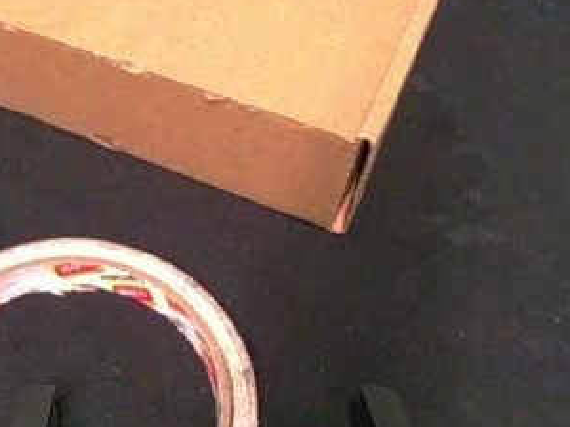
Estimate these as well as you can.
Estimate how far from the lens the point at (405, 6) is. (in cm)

30.4 centimeters.

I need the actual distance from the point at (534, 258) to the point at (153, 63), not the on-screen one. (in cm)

14.1 centimeters.

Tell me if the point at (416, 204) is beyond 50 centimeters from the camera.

Nope.

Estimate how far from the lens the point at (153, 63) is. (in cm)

26.5 centimeters.

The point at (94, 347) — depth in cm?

19.5 centimeters.

